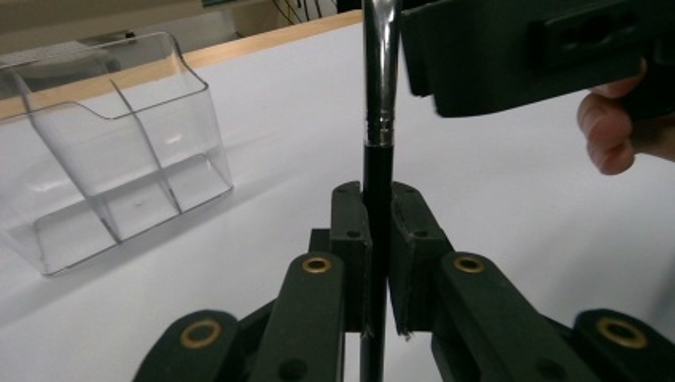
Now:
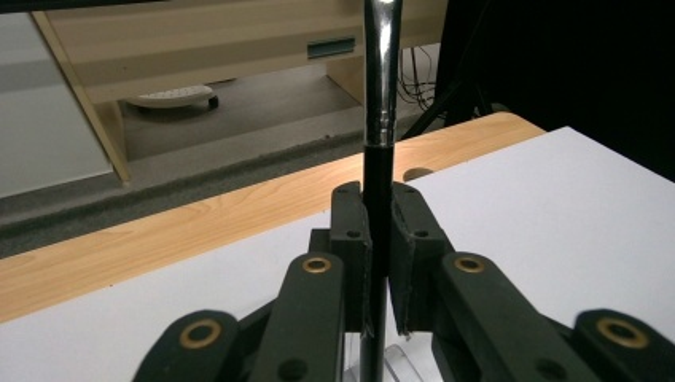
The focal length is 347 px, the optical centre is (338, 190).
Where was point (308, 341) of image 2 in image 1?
on the gripper
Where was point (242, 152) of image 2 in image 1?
hidden
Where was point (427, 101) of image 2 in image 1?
hidden
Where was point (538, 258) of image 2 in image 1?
[347, 92]
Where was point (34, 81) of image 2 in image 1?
out of view
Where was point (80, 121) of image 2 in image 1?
out of view
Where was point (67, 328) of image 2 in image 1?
out of view
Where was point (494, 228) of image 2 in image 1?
[315, 77]
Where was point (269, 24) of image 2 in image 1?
out of view
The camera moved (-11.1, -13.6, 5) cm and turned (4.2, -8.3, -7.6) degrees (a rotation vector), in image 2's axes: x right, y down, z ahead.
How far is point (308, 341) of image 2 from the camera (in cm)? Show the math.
In image 1: it moves with the camera, so can't triangulate
Depth: about 5.1 cm
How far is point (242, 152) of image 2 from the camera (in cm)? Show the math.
In image 1: hidden, so can't triangulate
Depth: about 148.8 cm
